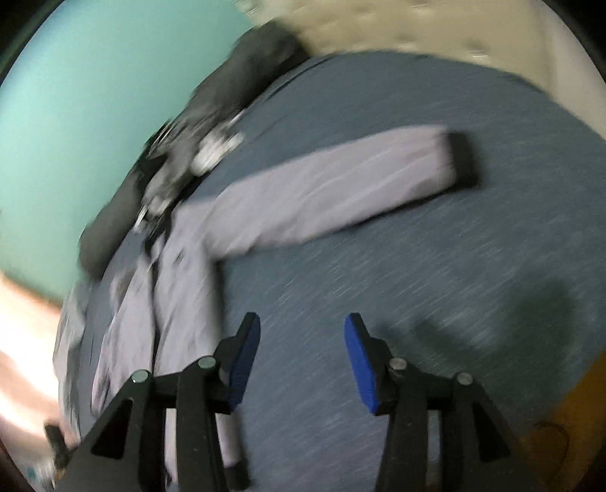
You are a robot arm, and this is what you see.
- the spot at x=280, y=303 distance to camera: 26.1 cm
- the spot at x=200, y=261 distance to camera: 38.1 cm
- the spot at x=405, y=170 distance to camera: 20.3 cm
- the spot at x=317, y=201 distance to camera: 27.0 cm
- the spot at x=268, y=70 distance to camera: 62.7 cm
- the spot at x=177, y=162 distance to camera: 59.3 cm
